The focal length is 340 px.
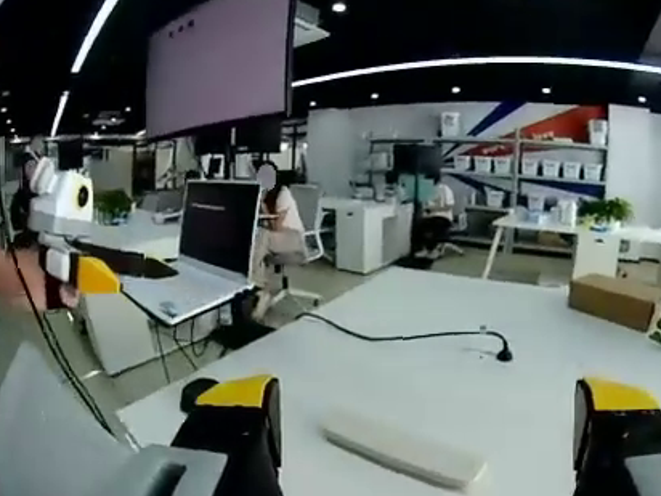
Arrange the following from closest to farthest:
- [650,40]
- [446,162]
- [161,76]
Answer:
[161,76] → [650,40] → [446,162]

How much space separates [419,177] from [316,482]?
173.08 inches

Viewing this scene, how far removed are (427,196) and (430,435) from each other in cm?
435.0

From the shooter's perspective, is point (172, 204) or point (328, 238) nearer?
point (172, 204)

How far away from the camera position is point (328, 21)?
3.28m

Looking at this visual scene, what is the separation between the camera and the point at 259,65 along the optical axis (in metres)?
0.65

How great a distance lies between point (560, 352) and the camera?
626mm

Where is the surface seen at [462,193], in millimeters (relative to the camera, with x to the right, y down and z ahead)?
(2398, -1006, 5810)

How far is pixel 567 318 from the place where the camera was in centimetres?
79.0

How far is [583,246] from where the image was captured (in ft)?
7.83

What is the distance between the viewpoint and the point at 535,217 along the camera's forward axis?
305.7cm

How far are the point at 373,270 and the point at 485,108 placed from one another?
3.88 meters

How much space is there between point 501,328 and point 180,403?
2.537 feet

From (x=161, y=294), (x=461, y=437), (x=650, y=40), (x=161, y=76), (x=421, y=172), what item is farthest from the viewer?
(x=421, y=172)

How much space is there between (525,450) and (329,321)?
0.58 meters

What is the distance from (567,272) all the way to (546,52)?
2962 millimetres

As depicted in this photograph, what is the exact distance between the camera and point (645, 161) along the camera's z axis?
3523 millimetres

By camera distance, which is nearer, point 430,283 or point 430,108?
point 430,283

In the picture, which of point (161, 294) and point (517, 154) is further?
point (517, 154)

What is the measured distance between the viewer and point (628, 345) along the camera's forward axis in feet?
1.88

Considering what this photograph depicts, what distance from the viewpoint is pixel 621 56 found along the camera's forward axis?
8.652ft

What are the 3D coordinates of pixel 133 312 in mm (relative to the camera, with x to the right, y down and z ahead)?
(-1361, 431, 1995)

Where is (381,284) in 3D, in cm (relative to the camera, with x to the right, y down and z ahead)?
(17.9, 13.2, 120.5)
